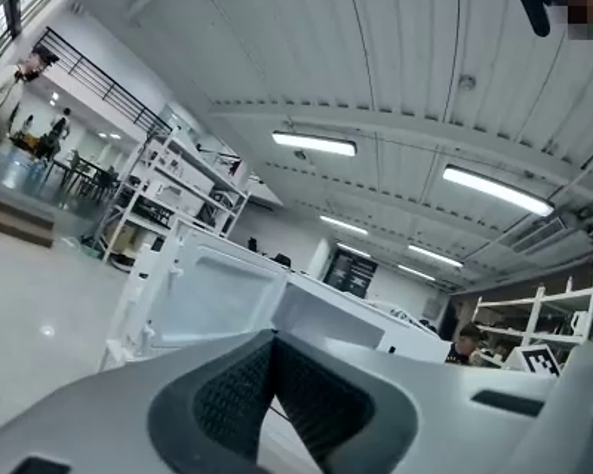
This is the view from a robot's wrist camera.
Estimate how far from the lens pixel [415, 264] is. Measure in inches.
185.8 in from the camera.
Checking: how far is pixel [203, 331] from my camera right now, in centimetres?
Depth: 39.1 cm.
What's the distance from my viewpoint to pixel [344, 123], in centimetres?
That's 226.2 cm.
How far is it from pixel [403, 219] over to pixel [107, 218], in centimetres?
Roughly 472.9 cm in a straight line.
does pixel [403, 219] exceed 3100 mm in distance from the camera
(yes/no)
yes
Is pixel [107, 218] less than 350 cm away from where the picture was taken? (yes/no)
yes
